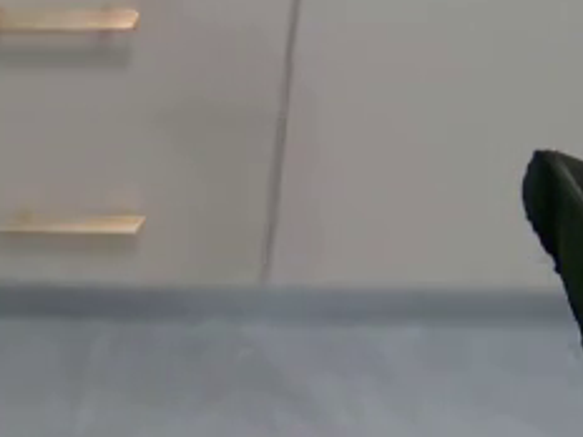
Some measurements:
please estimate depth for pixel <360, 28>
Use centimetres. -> 70.8 cm
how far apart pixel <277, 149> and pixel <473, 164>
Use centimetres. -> 19.2 cm
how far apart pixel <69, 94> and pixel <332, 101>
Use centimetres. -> 23.9 cm
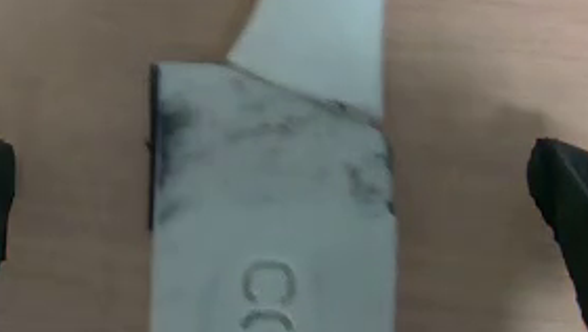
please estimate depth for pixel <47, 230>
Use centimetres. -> 12.7 cm
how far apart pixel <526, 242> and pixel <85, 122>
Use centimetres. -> 9.0 cm
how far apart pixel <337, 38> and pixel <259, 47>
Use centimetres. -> 1.4 cm
